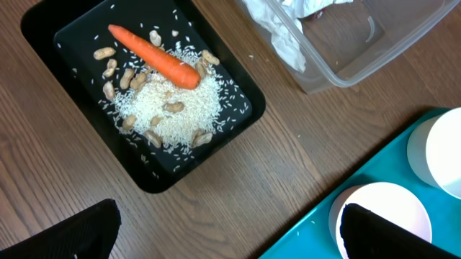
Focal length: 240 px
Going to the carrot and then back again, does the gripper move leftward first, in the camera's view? yes
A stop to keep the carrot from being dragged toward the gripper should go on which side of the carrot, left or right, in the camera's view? right
